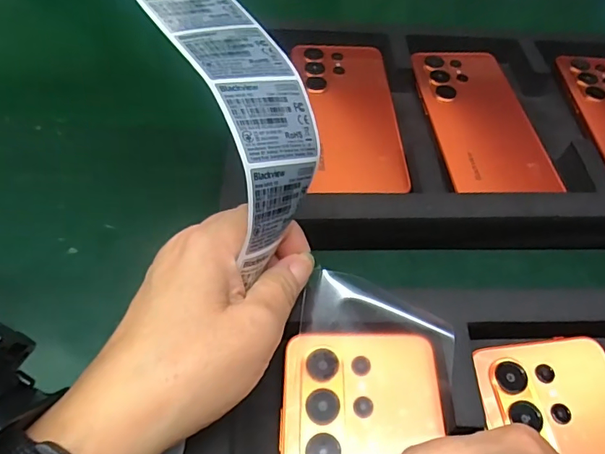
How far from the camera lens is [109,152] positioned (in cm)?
34.2

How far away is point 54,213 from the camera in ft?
1.015

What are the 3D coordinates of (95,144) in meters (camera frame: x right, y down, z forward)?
(-0.147, -0.059, 0.345)

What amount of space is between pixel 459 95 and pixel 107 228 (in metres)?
0.274

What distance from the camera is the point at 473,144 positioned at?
1.058 feet

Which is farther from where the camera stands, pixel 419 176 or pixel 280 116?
pixel 419 176

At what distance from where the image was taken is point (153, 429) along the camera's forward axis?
0.501 ft

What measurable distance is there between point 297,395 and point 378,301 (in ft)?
0.196

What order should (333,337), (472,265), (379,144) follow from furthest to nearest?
1. (379,144)
2. (472,265)
3. (333,337)

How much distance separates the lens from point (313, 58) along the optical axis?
1.252ft

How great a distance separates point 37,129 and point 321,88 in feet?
0.687

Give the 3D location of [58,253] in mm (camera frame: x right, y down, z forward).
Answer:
(-146, 16, 291)

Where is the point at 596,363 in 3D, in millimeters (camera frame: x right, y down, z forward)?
(156, 72, 233)

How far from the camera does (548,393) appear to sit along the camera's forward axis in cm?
22.5

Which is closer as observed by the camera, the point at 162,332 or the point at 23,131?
the point at 162,332

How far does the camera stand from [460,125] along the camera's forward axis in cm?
33.4

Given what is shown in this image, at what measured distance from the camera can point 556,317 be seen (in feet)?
0.779

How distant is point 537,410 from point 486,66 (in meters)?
0.280

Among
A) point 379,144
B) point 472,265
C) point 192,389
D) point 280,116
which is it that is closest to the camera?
point 192,389

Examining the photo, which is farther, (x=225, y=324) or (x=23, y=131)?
(x=23, y=131)

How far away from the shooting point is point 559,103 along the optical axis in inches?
14.62

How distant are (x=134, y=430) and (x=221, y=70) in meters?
0.133
